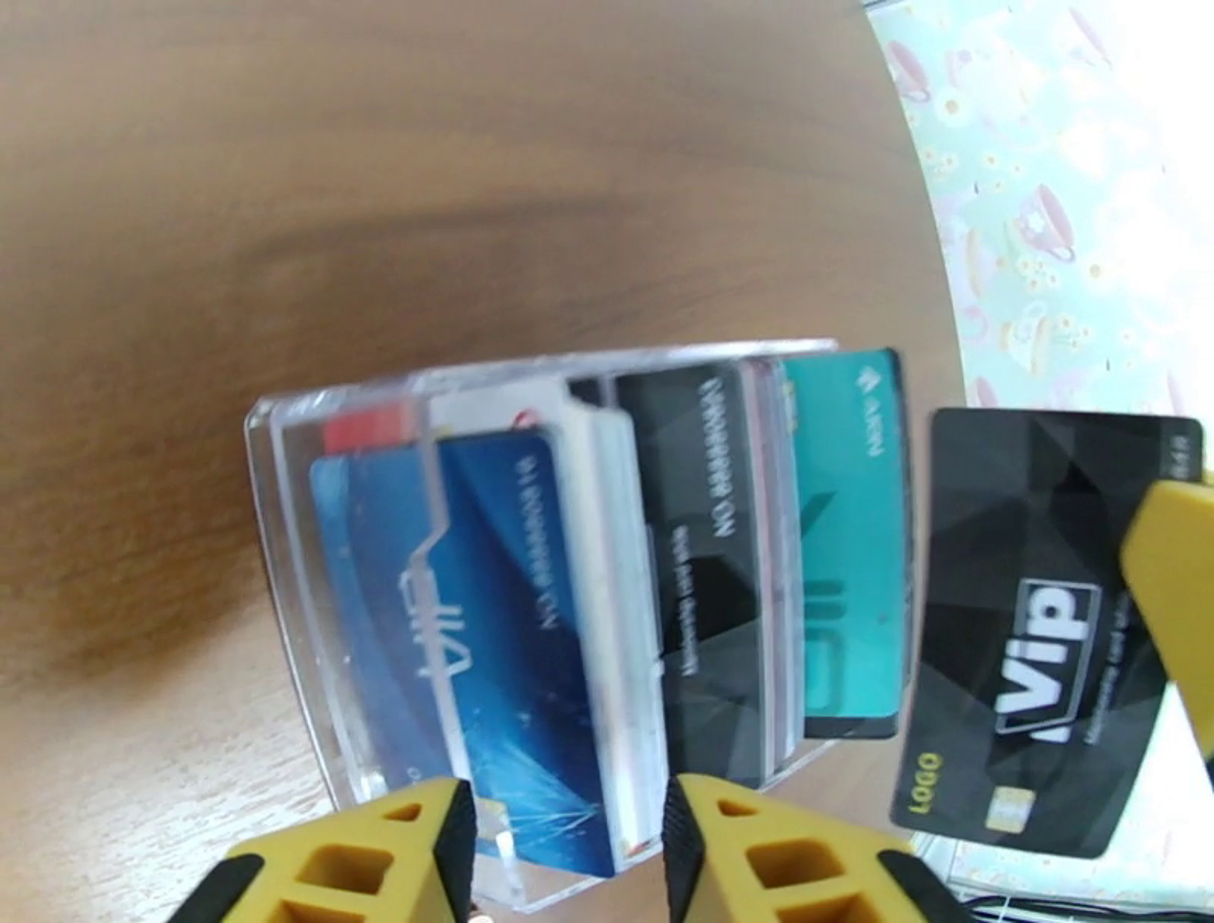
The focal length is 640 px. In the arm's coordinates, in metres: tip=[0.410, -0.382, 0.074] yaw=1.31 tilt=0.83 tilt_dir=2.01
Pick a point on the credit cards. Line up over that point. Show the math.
Credit cards: at (712, 563)
Spot straight below the gripper: (544, 766)
Error right in the picture ≈ 0.026 m
Error up in the picture ≈ 0.033 m
Picture right, in the arm's axes = (cos(yaw), sin(yaw)) = (cos(1.31), sin(1.31)) = (0.258, 0.966)
Picture up, in the arm's axes = (-sin(yaw), cos(yaw)) = (-0.966, 0.258)
Move = error right * picture right + error up * picture up = 0.026 * (0.258, 0.966) + 0.033 * (-0.966, 0.258) = (-0.025, 0.034) m
New position = tip + move = (0.410, -0.382) + (-0.025, 0.034) = (0.385, -0.348) m
Length of the move = sqrt((-0.025)^2 + 0.034^2) = 0.042 m
Lined up before moving (within 0.02 m)? 0.042 >= 0.02, so no
